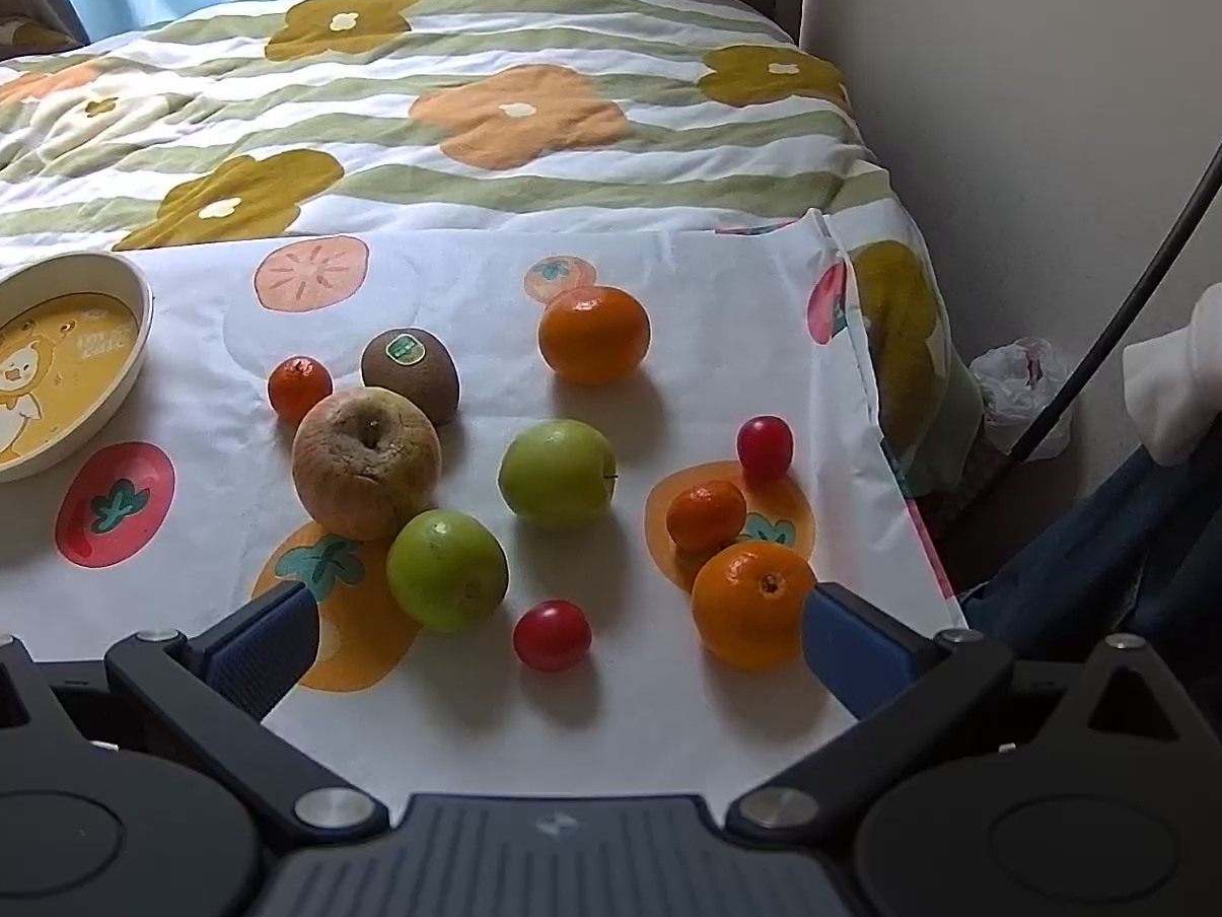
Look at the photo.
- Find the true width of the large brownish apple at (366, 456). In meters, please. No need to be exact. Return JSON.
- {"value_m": 0.07}
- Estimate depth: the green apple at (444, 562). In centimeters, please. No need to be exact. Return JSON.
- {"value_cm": 31}
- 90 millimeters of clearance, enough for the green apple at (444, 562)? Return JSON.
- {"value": true}
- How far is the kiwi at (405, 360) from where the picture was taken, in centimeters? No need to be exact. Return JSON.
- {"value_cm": 40}
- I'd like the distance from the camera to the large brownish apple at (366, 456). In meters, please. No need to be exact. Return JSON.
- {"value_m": 0.33}
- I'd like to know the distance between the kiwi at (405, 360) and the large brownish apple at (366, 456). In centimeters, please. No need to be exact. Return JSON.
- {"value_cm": 8}
